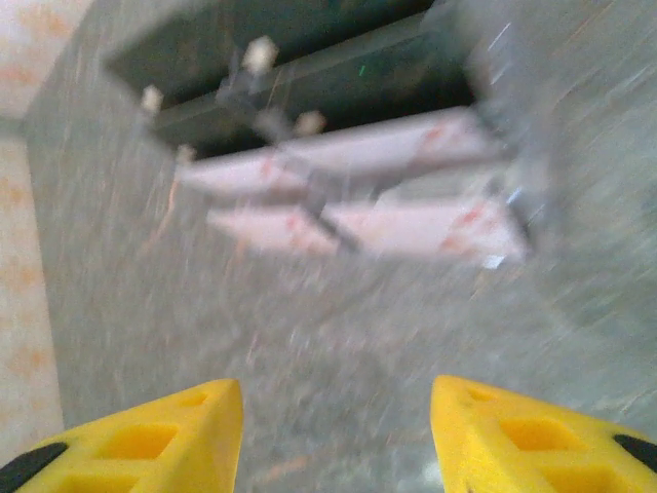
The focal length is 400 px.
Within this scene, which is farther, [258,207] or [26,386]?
[26,386]

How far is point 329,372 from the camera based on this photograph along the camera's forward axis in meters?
0.268

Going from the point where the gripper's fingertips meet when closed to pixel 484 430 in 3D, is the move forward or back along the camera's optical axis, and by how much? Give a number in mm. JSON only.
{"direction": "back", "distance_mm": 27}

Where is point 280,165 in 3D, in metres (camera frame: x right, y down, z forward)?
(-0.025, -0.037, 0.193)

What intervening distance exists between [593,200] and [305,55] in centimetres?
13.1

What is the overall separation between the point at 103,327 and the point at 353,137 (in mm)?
502

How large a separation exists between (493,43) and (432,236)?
96 mm

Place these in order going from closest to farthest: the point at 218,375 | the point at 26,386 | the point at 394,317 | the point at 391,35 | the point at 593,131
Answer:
the point at 391,35
the point at 593,131
the point at 394,317
the point at 218,375
the point at 26,386

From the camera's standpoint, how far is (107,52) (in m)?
0.460

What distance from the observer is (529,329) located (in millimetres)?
186

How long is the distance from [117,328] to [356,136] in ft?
1.501

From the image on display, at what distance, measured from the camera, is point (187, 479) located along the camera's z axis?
0.206 feet

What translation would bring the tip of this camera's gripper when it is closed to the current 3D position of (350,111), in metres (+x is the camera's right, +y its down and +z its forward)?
(0.007, -0.087, 0.064)

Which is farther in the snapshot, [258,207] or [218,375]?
[218,375]

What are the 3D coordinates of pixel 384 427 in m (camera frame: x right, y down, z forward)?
(0.031, 0.112, 0.242)

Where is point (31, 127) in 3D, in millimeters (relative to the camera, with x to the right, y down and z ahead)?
(-510, -195, 673)

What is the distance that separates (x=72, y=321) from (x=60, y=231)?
0.454 feet

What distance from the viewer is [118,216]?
466mm

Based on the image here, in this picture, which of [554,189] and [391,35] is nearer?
[391,35]

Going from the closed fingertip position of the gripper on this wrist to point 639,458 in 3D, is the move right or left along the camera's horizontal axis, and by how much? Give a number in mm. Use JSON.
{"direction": "right", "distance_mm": 44}

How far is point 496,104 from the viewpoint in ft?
0.621

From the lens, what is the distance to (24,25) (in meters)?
0.504

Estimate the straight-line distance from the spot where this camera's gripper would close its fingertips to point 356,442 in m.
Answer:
0.188

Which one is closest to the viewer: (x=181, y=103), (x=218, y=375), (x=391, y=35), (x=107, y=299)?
(x=391, y=35)

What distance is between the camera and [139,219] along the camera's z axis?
0.433 m

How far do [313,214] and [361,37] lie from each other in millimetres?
98

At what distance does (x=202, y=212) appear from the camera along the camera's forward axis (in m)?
0.353
